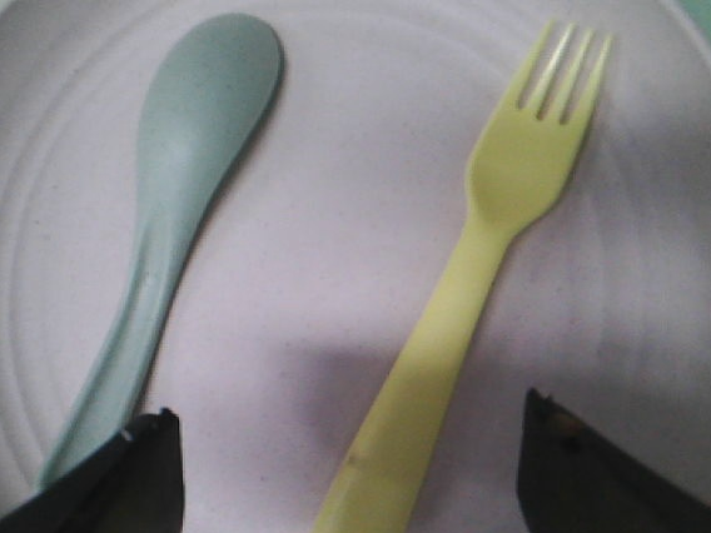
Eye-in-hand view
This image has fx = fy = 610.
### Hand placement for shoving the fork located at (523,155) toward the gripper: right or left side of it, from the camera's view?
Right.

### To grab the teal spoon located at (215,86) from the side while staying clear of the fork located at (523,155), approach from its right or left side, camera's view?
Left.

### Is the teal spoon located at (215,86) neither left of the centre nor in the exact middle of the photo?
No.

